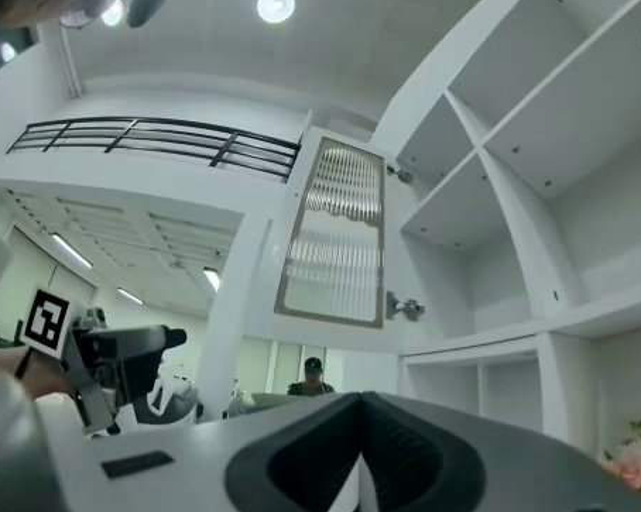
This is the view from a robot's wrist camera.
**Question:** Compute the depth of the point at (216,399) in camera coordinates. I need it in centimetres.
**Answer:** 112.0cm

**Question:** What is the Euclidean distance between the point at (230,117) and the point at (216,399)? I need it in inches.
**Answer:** 132.9in

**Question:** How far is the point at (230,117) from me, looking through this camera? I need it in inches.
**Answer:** 110.9in

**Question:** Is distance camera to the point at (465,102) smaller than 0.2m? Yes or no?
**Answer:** no

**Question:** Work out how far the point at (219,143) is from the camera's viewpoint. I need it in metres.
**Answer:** 2.422m

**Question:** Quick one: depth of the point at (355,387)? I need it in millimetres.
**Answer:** 1100mm

